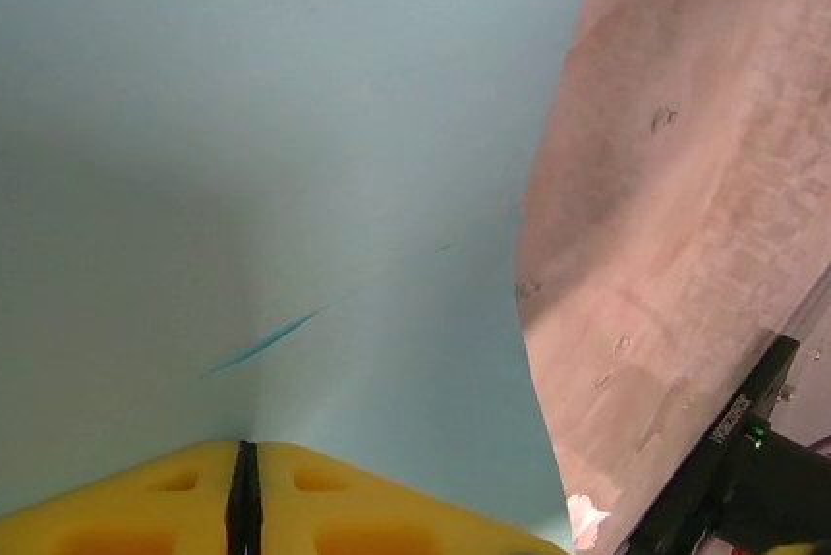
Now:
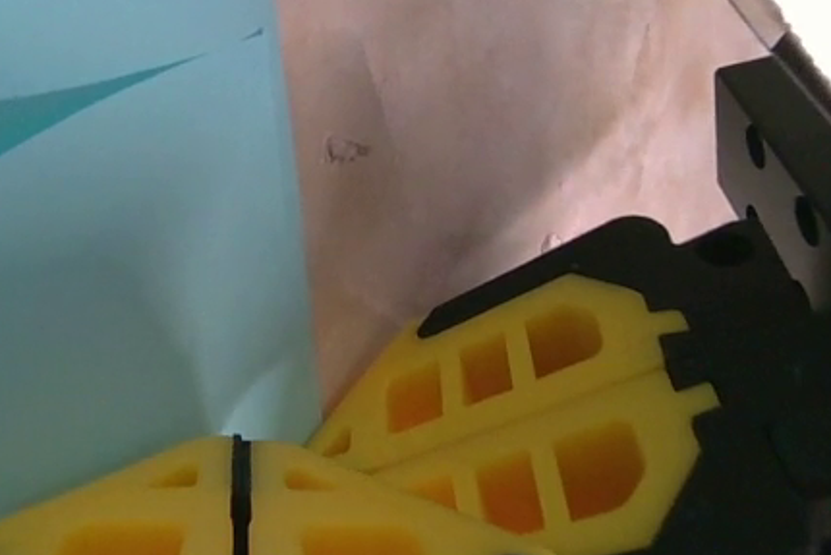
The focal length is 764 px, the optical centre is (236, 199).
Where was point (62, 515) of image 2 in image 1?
on the gripper
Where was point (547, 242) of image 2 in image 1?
[621, 344]
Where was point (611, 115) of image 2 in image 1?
[686, 240]
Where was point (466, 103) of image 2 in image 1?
[604, 243]
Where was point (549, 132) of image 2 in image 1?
[645, 258]
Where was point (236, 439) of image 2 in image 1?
on the gripper
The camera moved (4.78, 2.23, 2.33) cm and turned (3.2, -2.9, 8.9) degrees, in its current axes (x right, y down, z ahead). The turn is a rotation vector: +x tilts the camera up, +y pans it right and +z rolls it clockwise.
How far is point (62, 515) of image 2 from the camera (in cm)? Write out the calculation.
Same point in image 1: it moves with the camera, so can't triangulate
Depth ≈ 7.1 cm
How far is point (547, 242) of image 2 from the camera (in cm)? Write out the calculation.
Same point in image 1: (621, 344)
Lens distortion: small
Corrected for the turn = (621, 344) rotated by (-3.2, 2.9, -8.9) degrees = (697, 326)
Parallax in x = 697 − 547 = 150 px
Pixels from centre = 697 − 236 = 461 px
Depth = (focal length × move right − pixels from centre × move ahead) ÷ parallax = (764 × 4.78 − 461 × 2.33) ÷ 150 = (3651.92 − 1074.13) ÷ 150 = 2577.79 ÷ 150 = 17.2 cm
